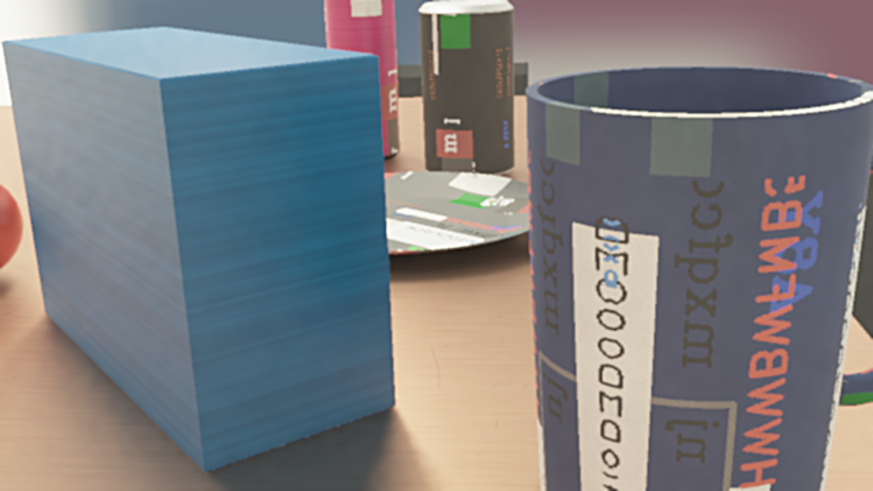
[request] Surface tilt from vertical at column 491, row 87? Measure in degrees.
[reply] 0 deg
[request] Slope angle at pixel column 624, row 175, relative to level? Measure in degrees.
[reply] 89 deg
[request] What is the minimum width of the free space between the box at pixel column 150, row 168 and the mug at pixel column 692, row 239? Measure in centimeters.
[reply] 6.2 centimeters
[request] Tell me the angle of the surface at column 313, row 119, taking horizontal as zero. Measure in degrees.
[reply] 90 deg
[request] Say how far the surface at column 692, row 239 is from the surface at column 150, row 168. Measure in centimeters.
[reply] 16.6 centimeters
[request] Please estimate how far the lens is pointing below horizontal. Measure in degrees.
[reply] 17 deg
